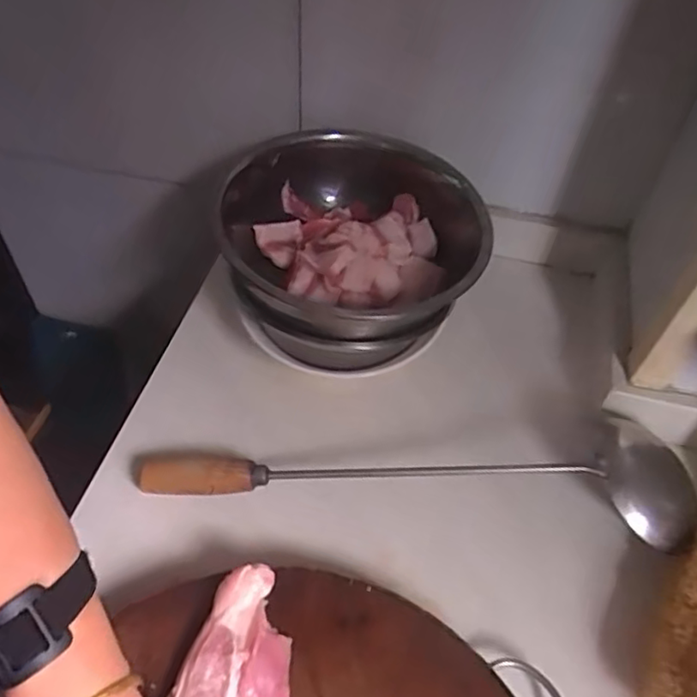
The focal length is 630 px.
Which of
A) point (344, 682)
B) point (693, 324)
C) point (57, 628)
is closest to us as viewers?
point (57, 628)

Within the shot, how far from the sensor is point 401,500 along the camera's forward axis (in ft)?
1.58

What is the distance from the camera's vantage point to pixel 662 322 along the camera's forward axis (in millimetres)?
495

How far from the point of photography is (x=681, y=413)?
0.52m

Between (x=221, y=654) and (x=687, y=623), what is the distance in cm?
29.5

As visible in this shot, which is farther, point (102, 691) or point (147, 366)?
point (147, 366)

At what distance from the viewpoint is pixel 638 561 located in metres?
0.47

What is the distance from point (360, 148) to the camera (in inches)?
22.91

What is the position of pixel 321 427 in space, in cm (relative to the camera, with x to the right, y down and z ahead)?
(-2.5, 6.8, 55.1)

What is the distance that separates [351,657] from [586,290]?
0.47 m

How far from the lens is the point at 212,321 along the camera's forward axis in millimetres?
594

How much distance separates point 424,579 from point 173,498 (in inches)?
7.80

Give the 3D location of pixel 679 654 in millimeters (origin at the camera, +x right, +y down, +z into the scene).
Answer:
(204, 189, 414)

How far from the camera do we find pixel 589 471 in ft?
1.54

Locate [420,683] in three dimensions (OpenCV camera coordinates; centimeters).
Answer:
(4.2, 20.1, 39.2)

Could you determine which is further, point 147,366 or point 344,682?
point 147,366

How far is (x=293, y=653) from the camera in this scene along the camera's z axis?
39.6 cm

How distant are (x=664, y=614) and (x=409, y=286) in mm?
286

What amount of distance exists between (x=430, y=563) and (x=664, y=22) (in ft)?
2.46

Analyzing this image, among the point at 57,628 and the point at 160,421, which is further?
the point at 160,421

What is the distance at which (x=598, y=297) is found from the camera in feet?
2.29

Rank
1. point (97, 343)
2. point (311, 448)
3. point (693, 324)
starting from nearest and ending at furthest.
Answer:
1. point (693, 324)
2. point (311, 448)
3. point (97, 343)

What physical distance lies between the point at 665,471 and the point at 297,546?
28.0cm
